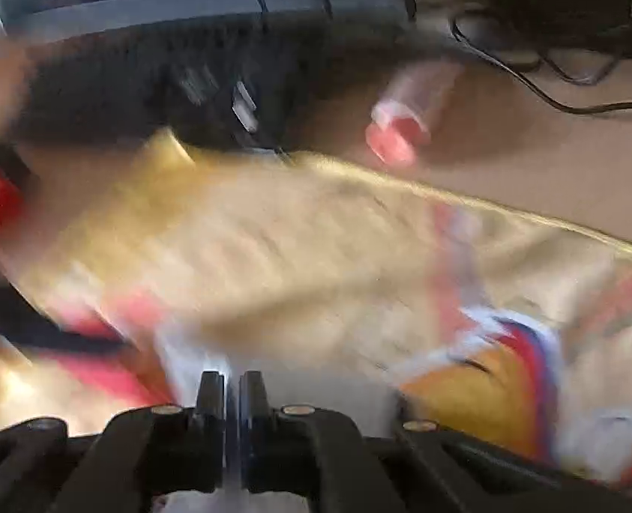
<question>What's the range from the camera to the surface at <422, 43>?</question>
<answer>0.389 meters</answer>
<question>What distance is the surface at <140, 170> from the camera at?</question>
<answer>0.434 meters</answer>
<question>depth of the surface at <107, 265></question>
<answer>0.377 meters</answer>
